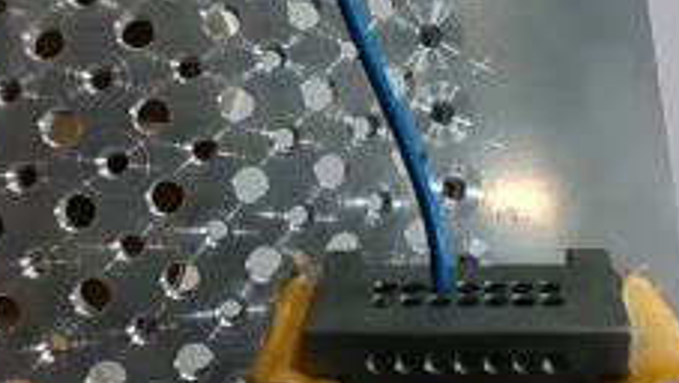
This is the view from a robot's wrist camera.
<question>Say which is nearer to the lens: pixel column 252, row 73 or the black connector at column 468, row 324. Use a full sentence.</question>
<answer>In this photo, of pixel column 252, row 73 and the black connector at column 468, row 324, the one closer to the camera is the black connector at column 468, row 324.</answer>
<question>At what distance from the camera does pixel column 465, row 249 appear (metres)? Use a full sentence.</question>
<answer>From the look of it, pixel column 465, row 249 is 0.23 meters from the camera.</answer>
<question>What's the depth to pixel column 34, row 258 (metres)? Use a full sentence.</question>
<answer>From the viewpoint of this photo, pixel column 34, row 258 is 0.22 meters away.</answer>
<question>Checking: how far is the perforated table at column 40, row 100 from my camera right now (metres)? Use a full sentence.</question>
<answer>The perforated table at column 40, row 100 lies at roughly 0.22 meters from the camera.</answer>
